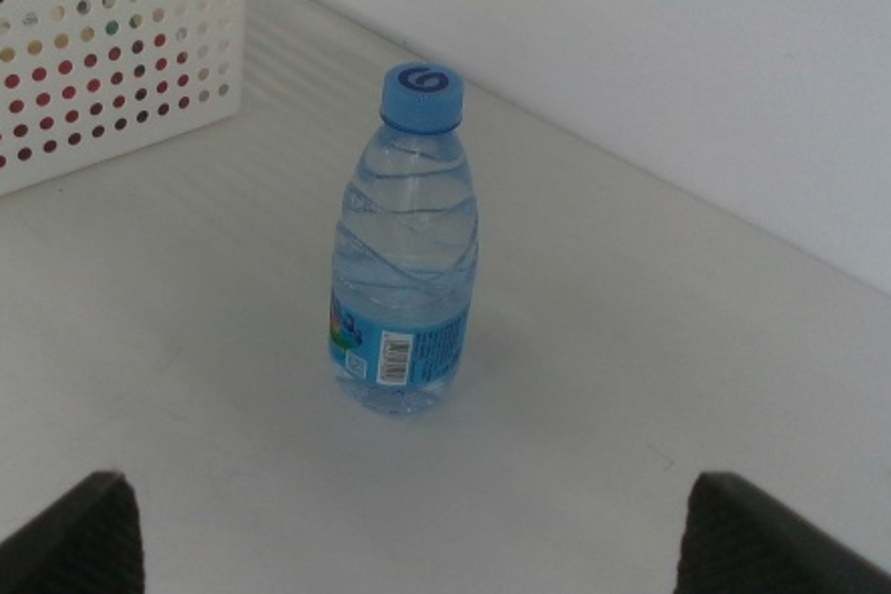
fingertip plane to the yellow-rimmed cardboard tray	not in this picture
